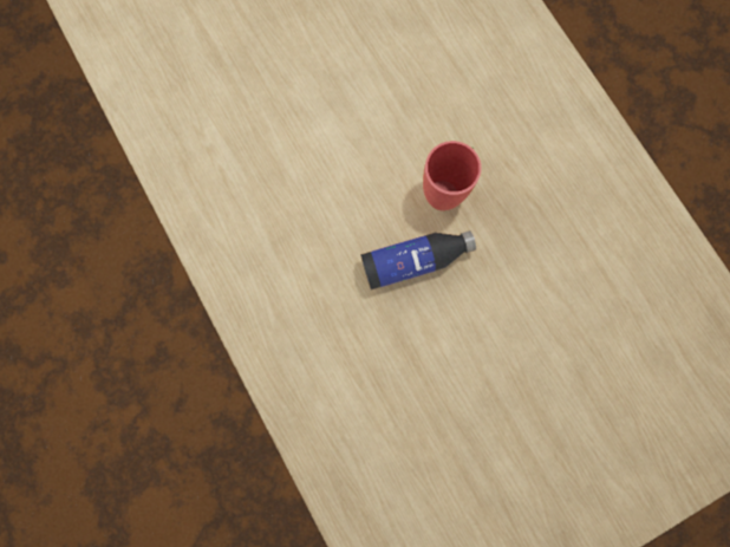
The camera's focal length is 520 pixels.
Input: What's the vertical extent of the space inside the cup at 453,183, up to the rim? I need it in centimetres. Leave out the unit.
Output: 11
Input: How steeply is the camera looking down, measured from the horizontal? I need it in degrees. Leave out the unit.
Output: 80
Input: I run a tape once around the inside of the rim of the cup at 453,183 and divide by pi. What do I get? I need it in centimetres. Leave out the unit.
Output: 7
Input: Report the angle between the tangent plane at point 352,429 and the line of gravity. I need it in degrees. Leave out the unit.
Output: 90
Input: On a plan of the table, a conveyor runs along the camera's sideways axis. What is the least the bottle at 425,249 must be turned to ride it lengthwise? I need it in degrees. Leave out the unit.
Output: 16
